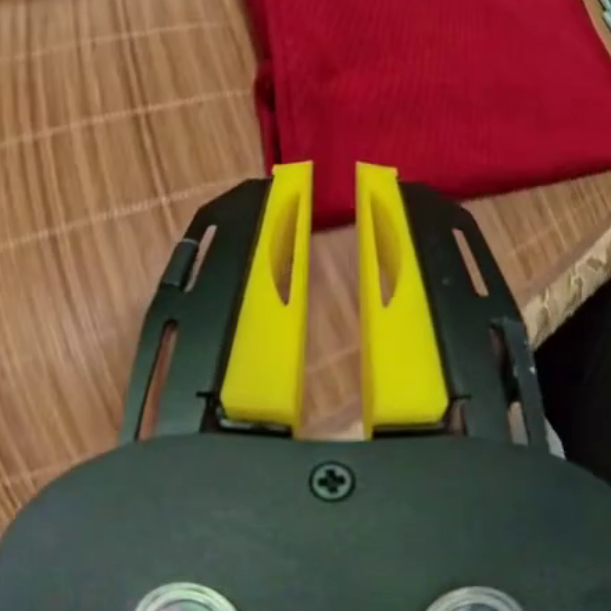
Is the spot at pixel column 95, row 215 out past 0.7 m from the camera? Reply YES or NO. NO
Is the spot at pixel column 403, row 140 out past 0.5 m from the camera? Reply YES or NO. NO
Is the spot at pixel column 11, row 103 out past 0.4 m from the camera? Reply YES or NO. NO
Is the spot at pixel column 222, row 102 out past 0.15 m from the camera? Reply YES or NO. YES
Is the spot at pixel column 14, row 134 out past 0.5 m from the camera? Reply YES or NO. NO
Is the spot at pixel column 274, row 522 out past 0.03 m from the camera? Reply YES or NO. YES
